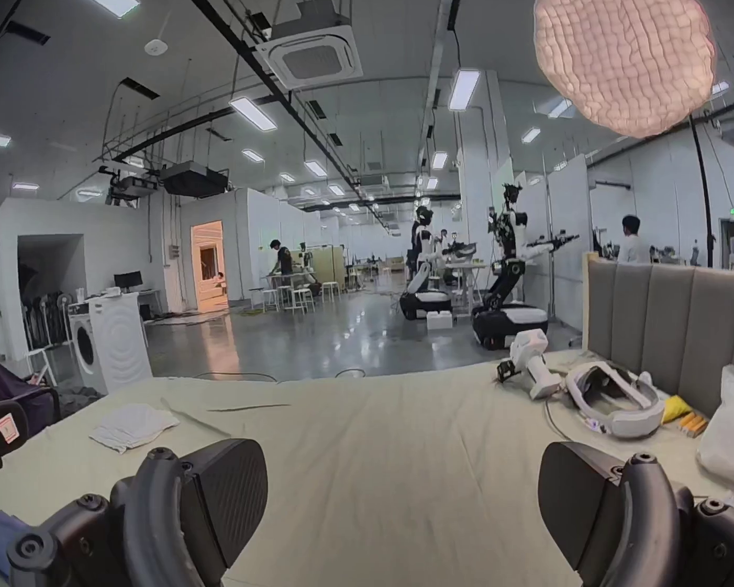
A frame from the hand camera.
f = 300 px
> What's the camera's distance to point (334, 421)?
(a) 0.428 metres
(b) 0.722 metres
b
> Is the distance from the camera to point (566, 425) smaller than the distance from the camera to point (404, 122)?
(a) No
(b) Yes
b
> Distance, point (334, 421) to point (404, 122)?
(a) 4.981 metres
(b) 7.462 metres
b
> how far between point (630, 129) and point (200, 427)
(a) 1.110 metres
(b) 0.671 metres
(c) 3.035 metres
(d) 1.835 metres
d
